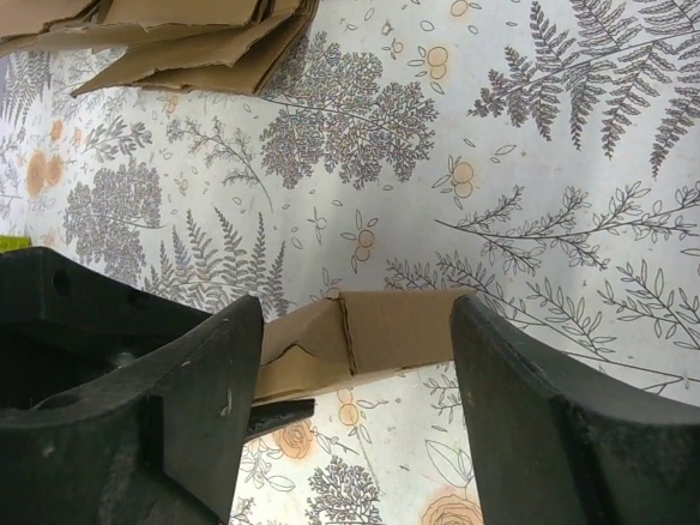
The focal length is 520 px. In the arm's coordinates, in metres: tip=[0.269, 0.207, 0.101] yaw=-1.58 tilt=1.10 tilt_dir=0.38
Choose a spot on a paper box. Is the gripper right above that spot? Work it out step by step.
Paper box: at (355, 338)
Spot straight below the gripper: (492, 302)
Gap right in the image ≈ -0.009 m
Gap up in the image ≈ -0.010 m
Image right, in the arm's axes = (cos(yaw), sin(yaw)) = (cos(-1.58), sin(-1.58)) = (-0.009, -1.000)
Image up, in the arm's axes = (-sin(yaw), cos(yaw)) = (1.000, -0.009)
Move = gap right * image right + gap up * image up = -0.009 * (-0.009, -1.000) + (-0.010) * (1.000, -0.009) = (-0.010, 0.009) m
New position = tip + move = (0.269, 0.207) + (-0.010, 0.009) = (0.259, 0.216) m
Length of the move = sqrt((-0.010)^2 + 0.009^2) = 0.013 m
Lined up (within 0.02 m)? 0.013 < 0.02, so yes
